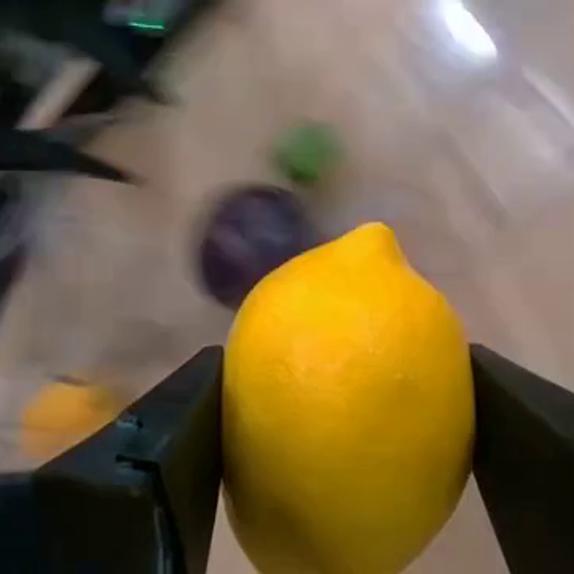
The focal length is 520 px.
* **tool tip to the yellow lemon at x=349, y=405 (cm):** 3
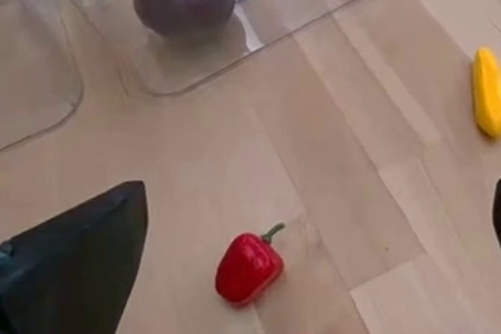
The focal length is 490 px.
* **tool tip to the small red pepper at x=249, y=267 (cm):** 15
